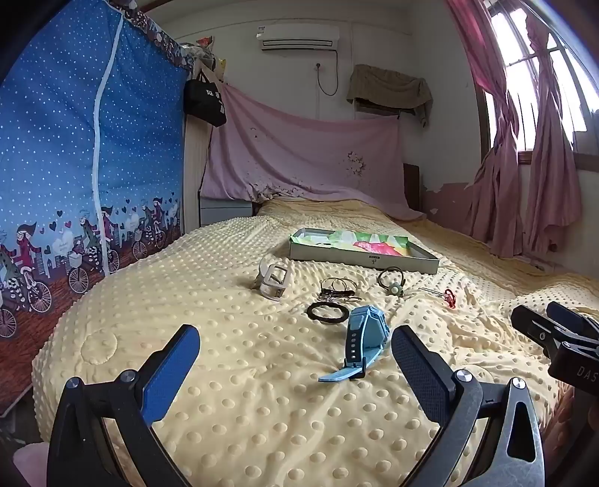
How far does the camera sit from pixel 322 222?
101.7 cm

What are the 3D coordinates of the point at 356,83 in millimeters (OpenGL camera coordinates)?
(539, 1588, -1564)

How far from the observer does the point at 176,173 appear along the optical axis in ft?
3.678

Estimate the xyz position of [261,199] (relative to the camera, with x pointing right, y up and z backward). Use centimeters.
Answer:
(-24.3, 43.1, -157.6)

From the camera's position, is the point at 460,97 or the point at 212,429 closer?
the point at 212,429

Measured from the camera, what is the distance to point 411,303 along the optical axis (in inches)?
12.07

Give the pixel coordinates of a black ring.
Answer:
[328, 311]

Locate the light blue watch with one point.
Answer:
[365,337]

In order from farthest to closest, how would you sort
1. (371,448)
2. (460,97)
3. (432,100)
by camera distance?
(432,100), (460,97), (371,448)

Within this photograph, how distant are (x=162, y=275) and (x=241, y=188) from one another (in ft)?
4.422

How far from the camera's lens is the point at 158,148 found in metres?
0.910

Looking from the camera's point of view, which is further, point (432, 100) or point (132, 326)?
point (432, 100)

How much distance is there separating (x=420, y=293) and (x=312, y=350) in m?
0.223

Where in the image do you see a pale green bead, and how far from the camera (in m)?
(395, 289), 0.359 m

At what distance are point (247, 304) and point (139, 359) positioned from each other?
0.163m

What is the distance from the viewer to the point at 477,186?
39.83 inches

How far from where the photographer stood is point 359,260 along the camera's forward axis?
0.465 meters

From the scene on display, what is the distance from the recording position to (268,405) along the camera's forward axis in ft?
0.540

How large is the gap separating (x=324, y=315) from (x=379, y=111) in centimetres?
218.0

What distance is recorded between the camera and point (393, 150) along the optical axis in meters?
1.788

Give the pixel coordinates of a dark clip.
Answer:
(340,293)
